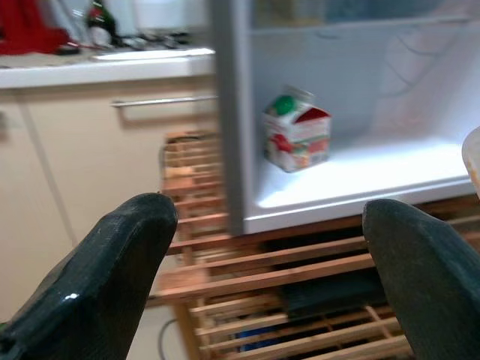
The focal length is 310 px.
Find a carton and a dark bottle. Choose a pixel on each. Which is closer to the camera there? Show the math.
Carton: pixel (297, 127), depth ≈ 40.5 cm
Dark bottle: pixel (100, 22), depth ≈ 97.0 cm
Comparison: 40.5 < 97.0
Closer: carton
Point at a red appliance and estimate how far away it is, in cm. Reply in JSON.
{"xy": [24, 29], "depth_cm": 85.8}
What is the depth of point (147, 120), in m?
0.724
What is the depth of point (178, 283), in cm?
32.1
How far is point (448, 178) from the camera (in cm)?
41.2
